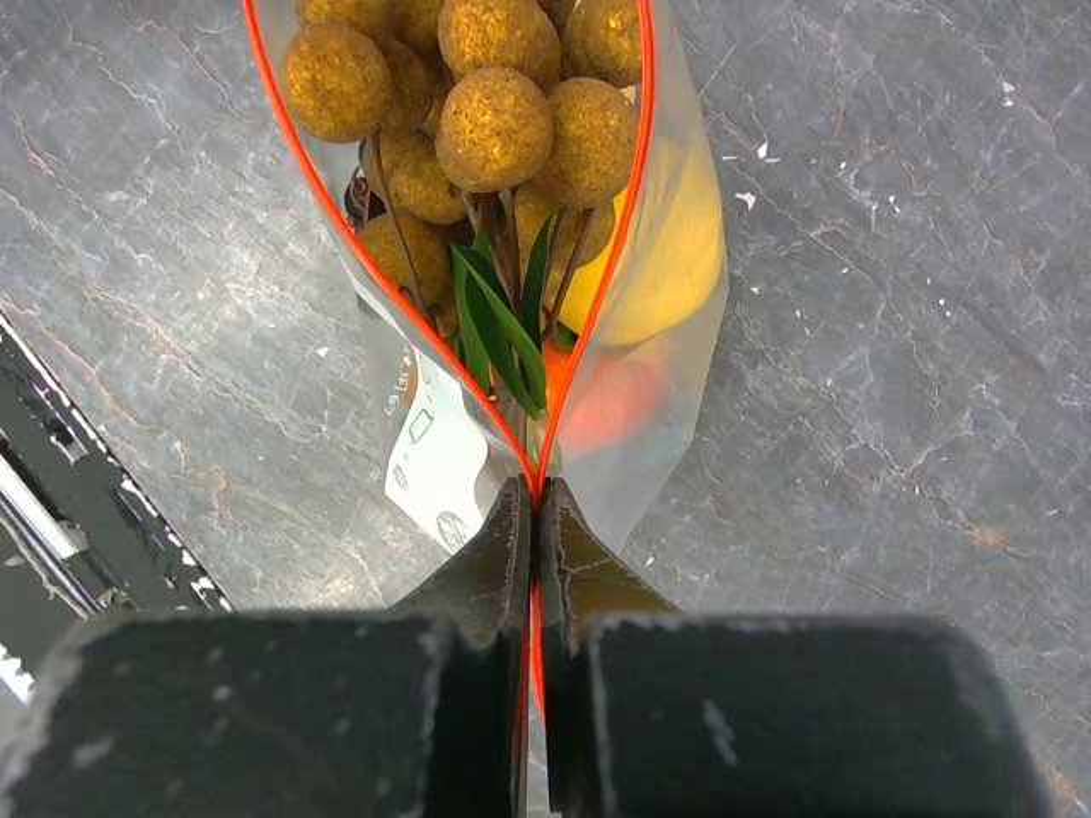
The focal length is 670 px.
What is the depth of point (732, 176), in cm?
33.9
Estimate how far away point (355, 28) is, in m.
0.14
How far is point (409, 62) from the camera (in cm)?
14.0
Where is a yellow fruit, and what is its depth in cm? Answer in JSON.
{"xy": [338, 84], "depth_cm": 12.4}
